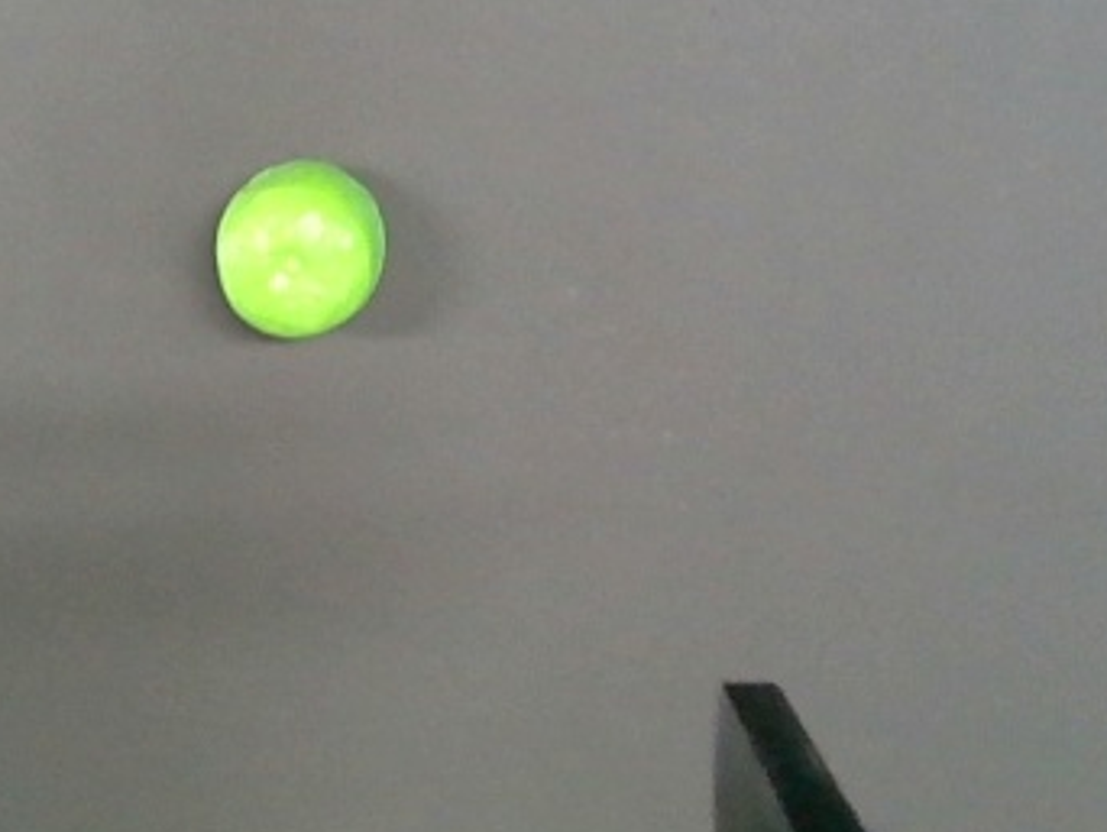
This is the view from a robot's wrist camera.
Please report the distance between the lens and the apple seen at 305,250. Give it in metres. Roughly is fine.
0.53 metres
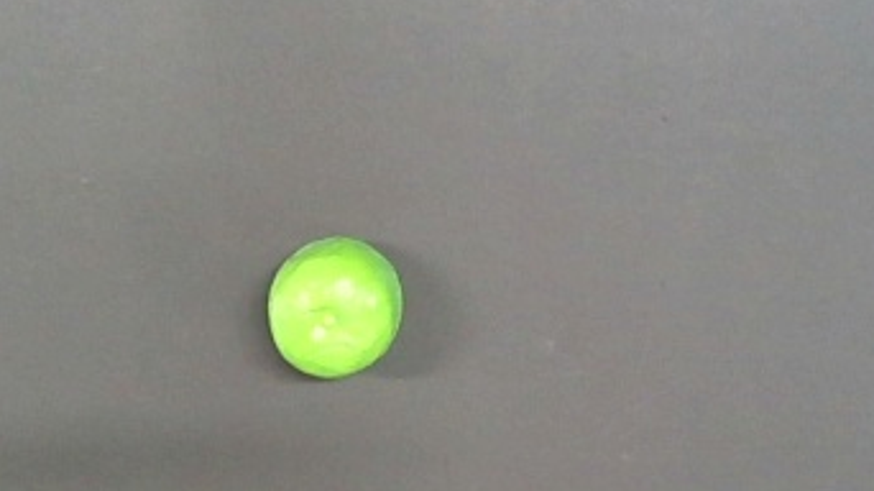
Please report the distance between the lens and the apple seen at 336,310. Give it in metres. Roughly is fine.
0.53 metres
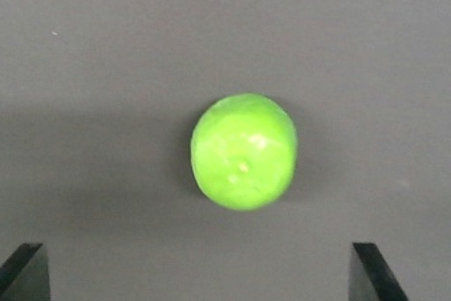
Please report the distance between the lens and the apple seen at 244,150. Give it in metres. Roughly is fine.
0.33 metres
